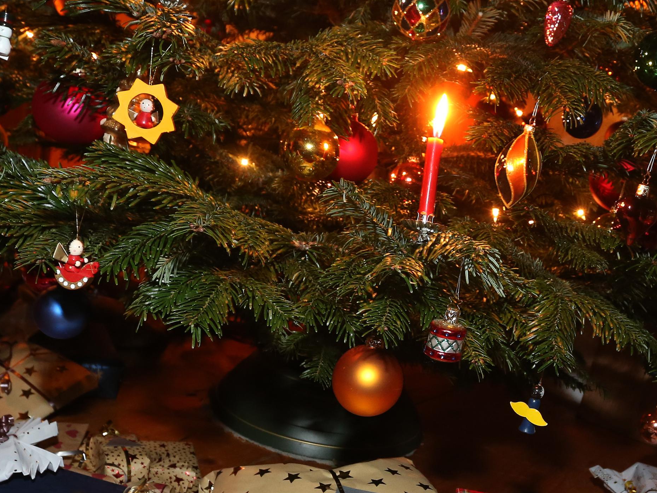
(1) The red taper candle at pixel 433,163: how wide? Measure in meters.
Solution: 0.011 m
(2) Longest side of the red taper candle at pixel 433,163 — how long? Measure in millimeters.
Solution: 118 mm
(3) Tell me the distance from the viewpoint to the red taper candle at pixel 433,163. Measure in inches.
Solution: 28.9 in
